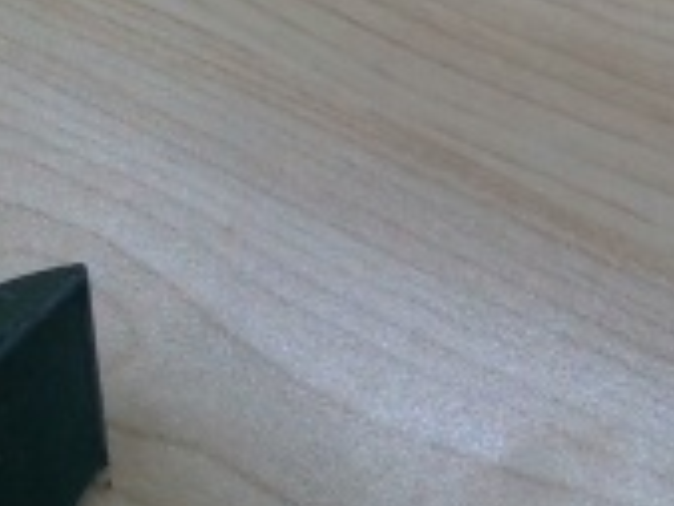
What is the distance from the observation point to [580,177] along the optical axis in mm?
122

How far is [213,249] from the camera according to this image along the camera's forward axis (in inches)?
4.75

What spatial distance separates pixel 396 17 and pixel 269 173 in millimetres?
35

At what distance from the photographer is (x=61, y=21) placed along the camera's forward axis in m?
0.142

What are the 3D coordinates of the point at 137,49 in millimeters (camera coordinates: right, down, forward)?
(-31, -32, 139)

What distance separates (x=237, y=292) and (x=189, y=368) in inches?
0.47

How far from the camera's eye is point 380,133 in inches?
5.04

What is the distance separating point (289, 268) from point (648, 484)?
53 mm

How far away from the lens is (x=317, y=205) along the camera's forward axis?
0.404 feet

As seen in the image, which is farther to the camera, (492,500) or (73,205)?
(73,205)

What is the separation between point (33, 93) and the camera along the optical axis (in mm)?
136

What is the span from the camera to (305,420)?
108mm

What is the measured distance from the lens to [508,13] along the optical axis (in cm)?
13.8

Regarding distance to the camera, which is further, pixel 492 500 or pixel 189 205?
pixel 189 205

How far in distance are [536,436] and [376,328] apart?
0.024 m

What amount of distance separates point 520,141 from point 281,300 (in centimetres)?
4.2

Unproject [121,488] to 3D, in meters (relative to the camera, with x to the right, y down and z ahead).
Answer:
(-0.026, 0.028, 0.106)

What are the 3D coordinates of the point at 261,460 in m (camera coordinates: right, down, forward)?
(-0.009, 0.025, 0.106)

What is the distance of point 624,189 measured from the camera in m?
0.121
